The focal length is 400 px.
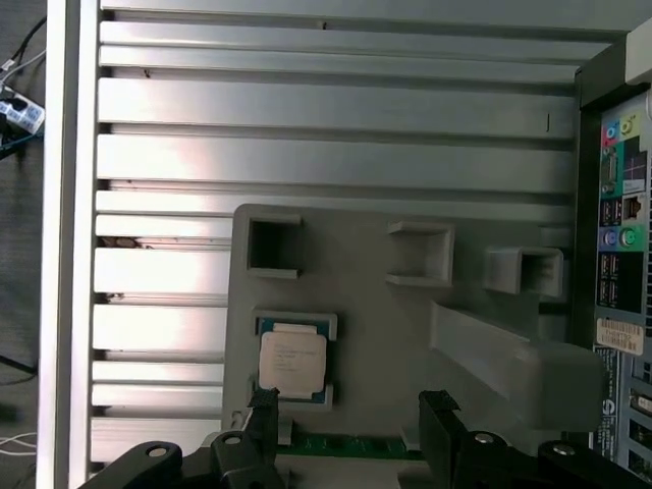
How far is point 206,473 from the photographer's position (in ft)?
0.306

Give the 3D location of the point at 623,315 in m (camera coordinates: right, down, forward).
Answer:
(0.184, 0.041, 0.245)

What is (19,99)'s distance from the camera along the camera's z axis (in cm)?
103.1

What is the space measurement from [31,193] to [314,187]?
1.109 meters

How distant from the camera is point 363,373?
10.93 inches

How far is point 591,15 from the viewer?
0.942ft

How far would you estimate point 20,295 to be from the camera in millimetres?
1067

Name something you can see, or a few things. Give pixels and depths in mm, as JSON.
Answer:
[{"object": "cpu", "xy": [292, 362], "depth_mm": 260}]

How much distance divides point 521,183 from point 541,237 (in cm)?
4.1

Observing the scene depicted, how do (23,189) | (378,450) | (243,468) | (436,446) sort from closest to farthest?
(243,468)
(436,446)
(378,450)
(23,189)

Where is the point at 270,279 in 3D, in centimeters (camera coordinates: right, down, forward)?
(-3.8, 2.1, 27.5)

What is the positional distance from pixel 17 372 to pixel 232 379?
1.130 metres

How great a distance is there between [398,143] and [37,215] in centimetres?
113.5

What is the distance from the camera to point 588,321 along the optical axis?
271 millimetres

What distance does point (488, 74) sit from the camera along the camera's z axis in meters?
0.286

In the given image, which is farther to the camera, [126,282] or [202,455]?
[126,282]

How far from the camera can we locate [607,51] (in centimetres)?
24.6

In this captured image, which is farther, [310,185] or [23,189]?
[23,189]
